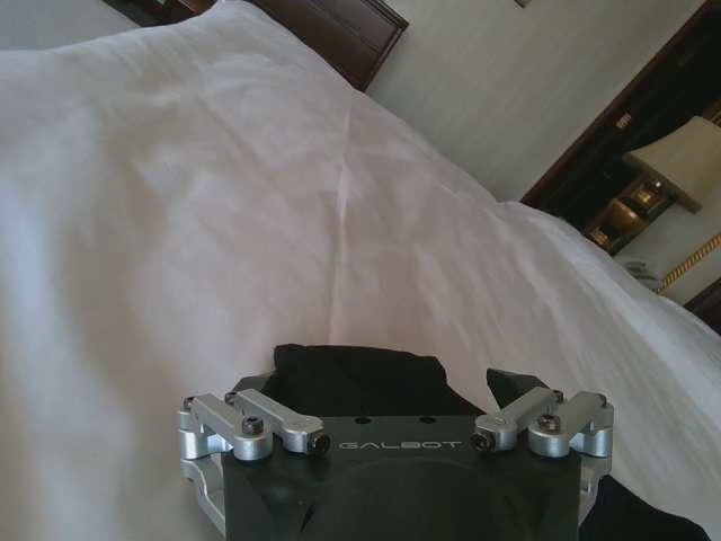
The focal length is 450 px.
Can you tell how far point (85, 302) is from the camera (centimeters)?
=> 20.2 centimeters
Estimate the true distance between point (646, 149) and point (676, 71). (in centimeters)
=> 131.4 centimeters
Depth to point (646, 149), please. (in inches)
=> 83.4 inches
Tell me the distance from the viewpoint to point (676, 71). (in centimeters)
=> 292.6 centimeters
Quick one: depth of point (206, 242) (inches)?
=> 11.2 inches
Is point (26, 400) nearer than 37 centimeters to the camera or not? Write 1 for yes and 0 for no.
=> 1
